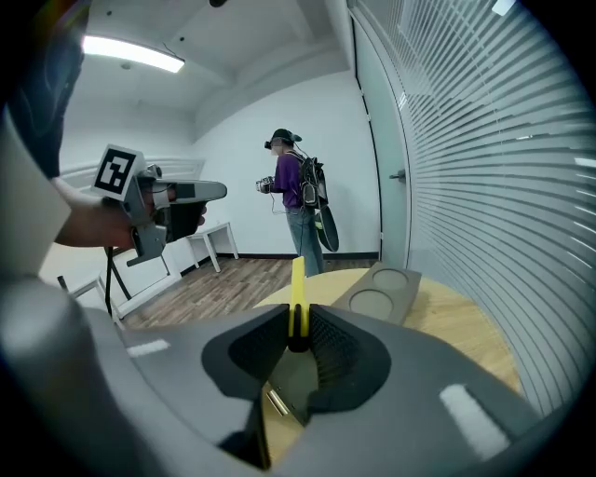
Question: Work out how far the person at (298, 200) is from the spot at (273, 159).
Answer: about 1071 millimeters

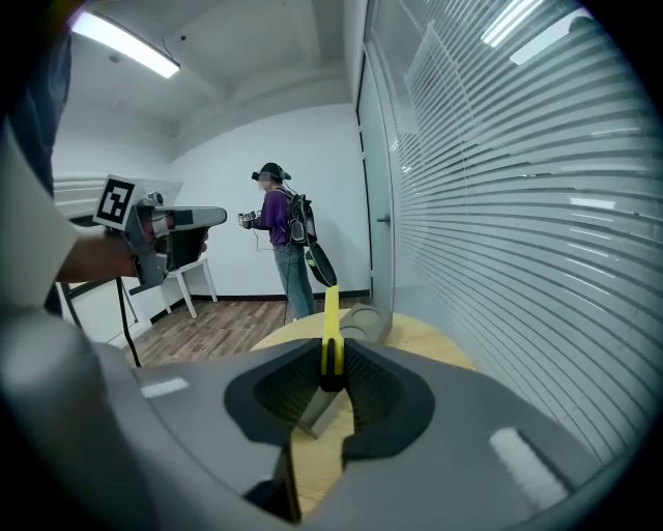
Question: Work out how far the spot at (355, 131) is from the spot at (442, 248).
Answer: about 1700 millimeters

